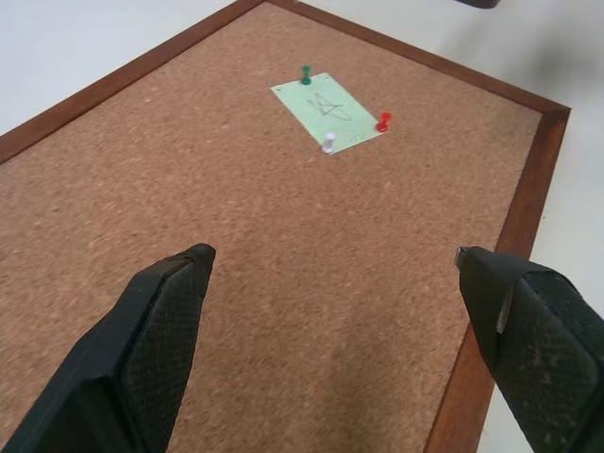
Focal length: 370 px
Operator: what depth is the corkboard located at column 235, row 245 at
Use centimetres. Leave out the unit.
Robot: 19.4
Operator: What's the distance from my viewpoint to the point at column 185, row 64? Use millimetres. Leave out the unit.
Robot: 279
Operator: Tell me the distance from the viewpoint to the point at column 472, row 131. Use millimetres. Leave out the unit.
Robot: 265
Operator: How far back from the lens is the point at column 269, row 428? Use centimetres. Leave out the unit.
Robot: 14.7
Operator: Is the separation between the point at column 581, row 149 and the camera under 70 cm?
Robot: Yes
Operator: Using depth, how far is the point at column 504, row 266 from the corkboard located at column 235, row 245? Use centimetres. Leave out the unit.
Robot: 13.8
